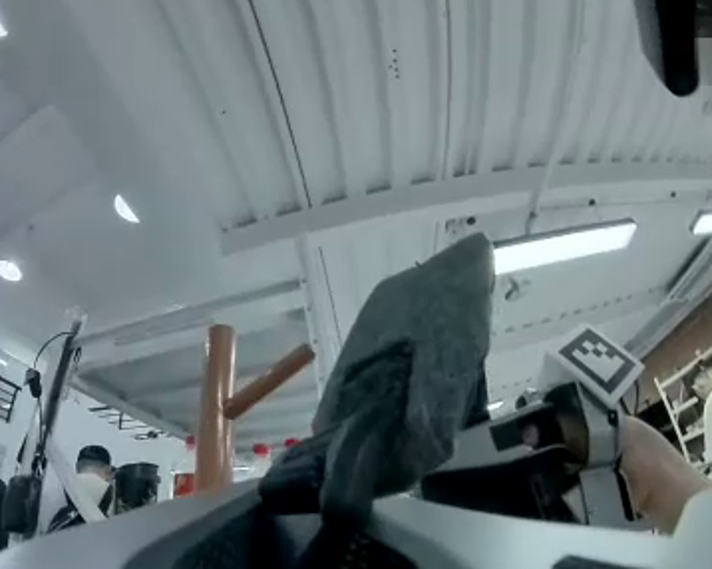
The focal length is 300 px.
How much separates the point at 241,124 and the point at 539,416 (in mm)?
1356

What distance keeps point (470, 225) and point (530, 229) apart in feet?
1.175

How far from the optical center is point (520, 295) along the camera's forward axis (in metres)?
1.964

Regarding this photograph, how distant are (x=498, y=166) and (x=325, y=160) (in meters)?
0.952

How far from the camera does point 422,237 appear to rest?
75.87 inches

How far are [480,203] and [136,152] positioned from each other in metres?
1.533

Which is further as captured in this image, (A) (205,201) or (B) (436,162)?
(B) (436,162)

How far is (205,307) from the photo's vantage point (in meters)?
0.502

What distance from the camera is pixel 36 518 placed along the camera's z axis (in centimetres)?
20.5

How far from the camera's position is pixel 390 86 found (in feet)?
3.971

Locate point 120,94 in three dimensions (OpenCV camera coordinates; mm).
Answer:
(-668, -623, 685)

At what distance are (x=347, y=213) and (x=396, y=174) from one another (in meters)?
0.334

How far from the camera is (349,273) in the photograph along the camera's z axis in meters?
2.025

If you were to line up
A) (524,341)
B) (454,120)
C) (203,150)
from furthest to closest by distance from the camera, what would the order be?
(524,341)
(454,120)
(203,150)

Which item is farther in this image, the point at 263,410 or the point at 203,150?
the point at 203,150

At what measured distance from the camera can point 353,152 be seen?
1401 millimetres

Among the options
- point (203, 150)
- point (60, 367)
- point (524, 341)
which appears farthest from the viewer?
point (524, 341)

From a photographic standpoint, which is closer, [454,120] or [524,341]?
[454,120]

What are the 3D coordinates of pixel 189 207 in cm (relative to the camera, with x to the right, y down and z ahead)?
(-64.7, -33.0, 108.7)

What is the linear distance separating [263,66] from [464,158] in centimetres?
105.0

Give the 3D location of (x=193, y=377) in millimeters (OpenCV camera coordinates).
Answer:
(-360, 204, 585)

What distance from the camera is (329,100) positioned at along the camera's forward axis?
1.192 metres

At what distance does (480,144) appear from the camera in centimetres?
151.3
